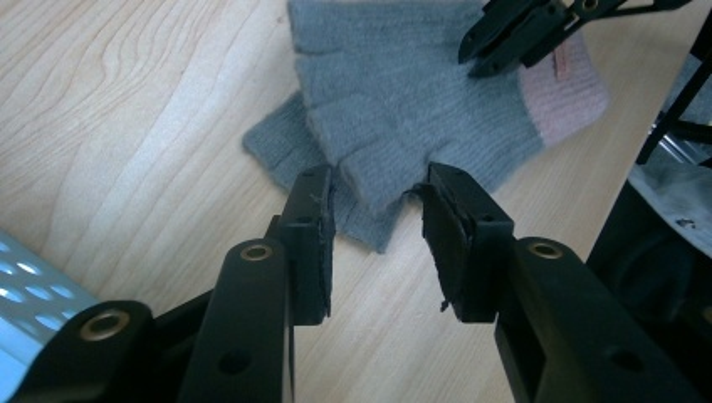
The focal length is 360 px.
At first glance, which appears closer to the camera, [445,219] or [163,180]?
[445,219]

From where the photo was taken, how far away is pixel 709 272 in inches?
9.63

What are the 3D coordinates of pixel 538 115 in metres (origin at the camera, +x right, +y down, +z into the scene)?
(0.093, -0.043, 0.183)

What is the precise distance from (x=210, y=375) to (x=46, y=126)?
18.4cm

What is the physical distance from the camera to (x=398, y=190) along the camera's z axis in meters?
0.145

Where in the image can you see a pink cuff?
(570, 83)

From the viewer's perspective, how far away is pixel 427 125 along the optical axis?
0.156 m

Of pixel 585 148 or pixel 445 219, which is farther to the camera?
pixel 585 148

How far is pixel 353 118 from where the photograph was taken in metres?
0.144

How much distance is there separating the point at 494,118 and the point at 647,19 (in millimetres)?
211

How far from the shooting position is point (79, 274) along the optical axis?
0.527 feet

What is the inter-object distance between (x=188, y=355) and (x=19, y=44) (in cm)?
20.0

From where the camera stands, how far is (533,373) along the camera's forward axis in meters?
0.065

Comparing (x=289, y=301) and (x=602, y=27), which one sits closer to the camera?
(x=289, y=301)

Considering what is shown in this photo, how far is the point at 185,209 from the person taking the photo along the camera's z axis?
0.176 m

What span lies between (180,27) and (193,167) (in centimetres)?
7.8

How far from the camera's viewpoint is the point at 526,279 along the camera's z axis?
0.217ft

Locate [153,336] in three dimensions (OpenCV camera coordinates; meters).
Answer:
(-0.034, 0.023, 0.061)
